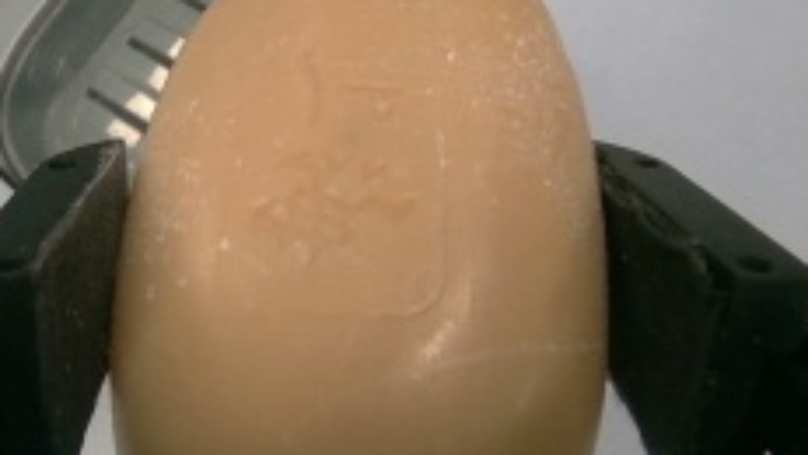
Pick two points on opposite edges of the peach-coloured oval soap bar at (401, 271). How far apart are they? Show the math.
Physical size ≈ 5.6 cm
Opposite edges: (120, 271), (603, 271)
Apparent size = 603 − 120 = 483 px
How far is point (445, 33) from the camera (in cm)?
9.1
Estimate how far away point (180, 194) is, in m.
0.088
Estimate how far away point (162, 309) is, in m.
0.083
